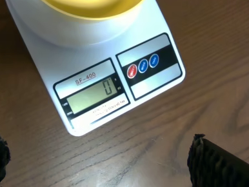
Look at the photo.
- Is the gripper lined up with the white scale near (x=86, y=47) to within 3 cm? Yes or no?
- Yes
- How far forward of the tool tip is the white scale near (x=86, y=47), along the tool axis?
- 139 mm
